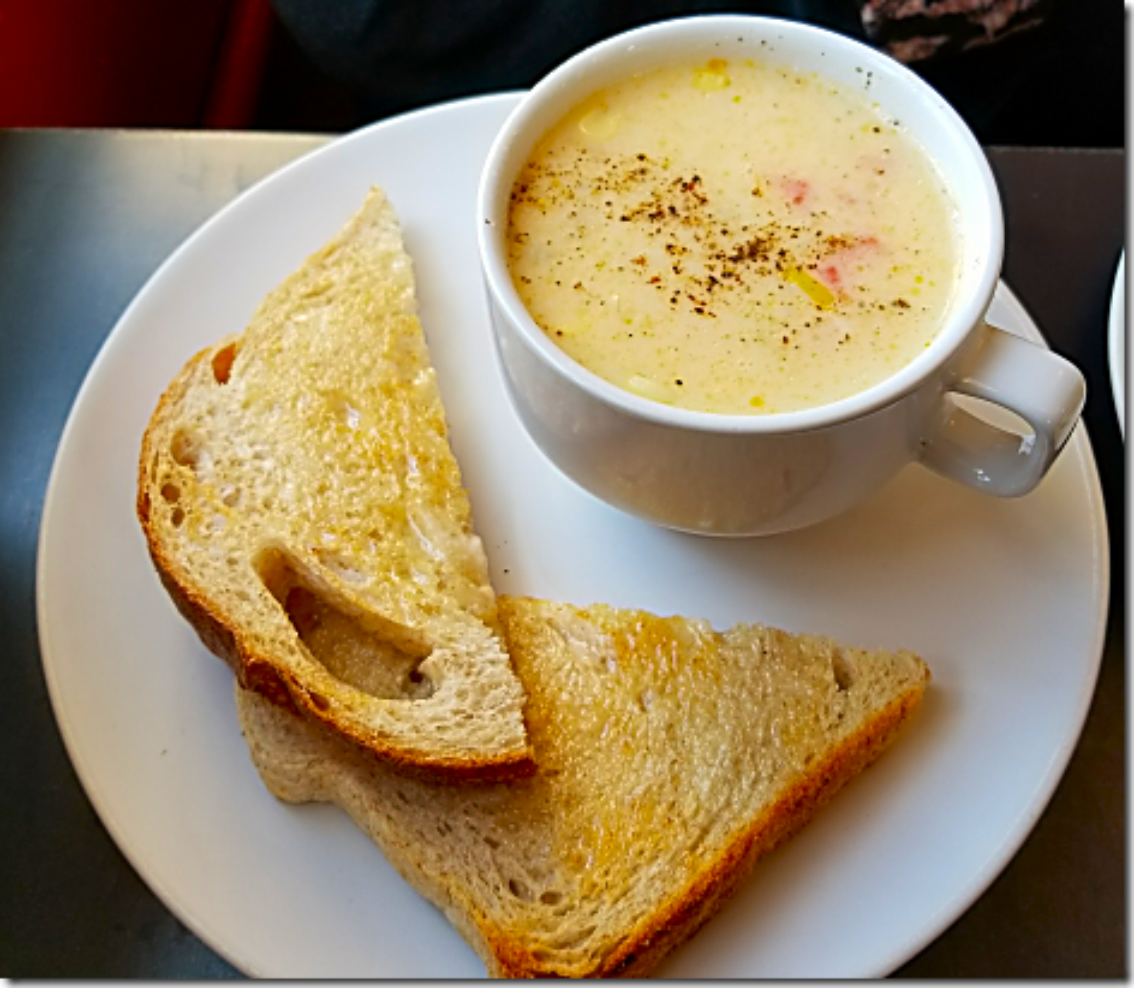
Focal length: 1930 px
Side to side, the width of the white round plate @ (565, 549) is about 0.26 meters.
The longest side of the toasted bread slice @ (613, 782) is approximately 0.15 meters.
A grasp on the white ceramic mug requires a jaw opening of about 0.12 meters.
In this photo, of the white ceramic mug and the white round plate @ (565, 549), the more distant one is the white round plate.
